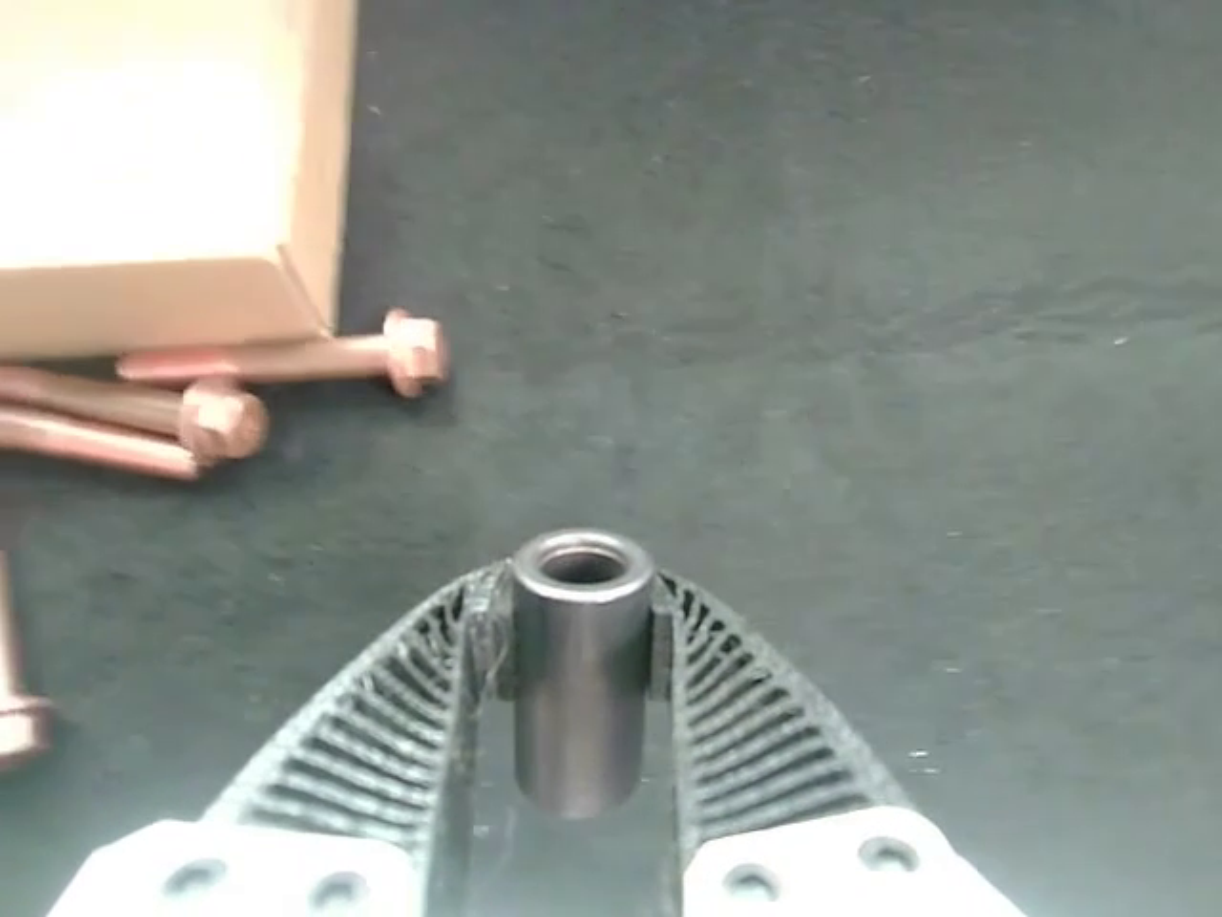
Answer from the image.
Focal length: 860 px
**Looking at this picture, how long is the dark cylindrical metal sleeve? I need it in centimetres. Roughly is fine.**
4 centimetres

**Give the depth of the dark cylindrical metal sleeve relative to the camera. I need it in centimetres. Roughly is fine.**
12 centimetres

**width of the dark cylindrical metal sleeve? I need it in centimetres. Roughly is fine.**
2 centimetres

